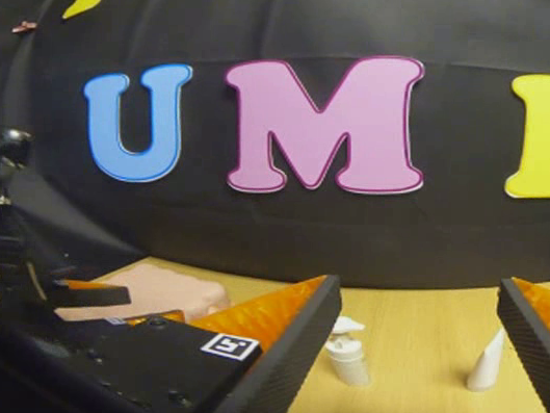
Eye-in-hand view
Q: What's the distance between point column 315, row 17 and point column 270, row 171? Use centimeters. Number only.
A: 34.0
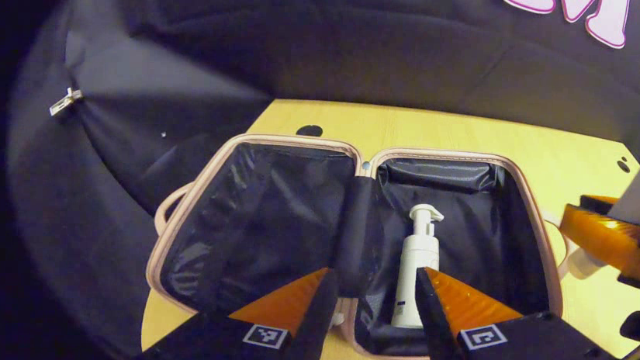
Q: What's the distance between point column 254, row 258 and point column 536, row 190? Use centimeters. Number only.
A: 50.0
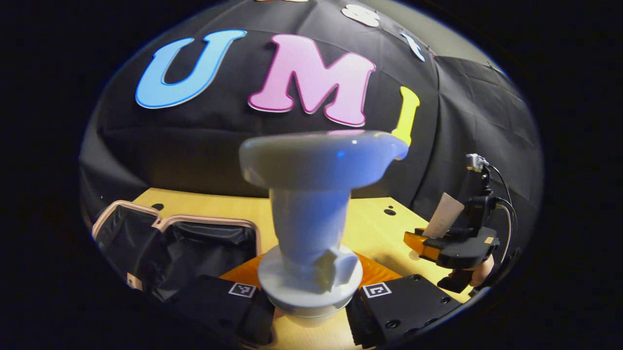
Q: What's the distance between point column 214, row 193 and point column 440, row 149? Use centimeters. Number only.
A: 113.5
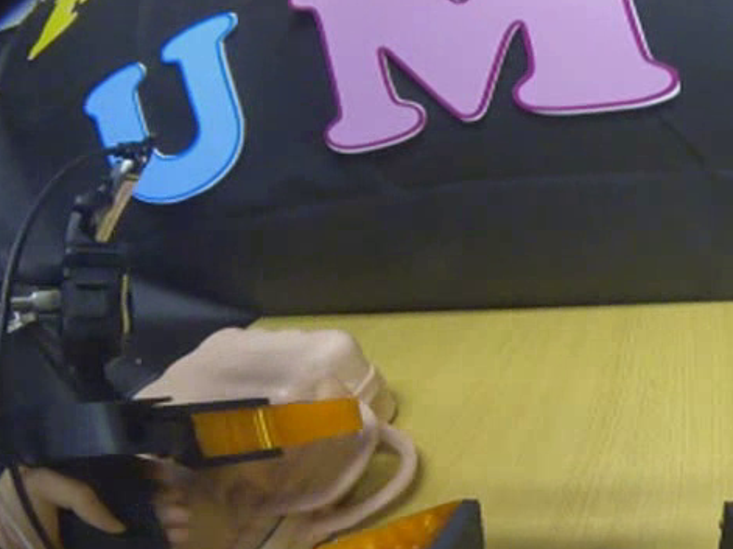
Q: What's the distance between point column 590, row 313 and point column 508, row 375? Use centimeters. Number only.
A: 15.0
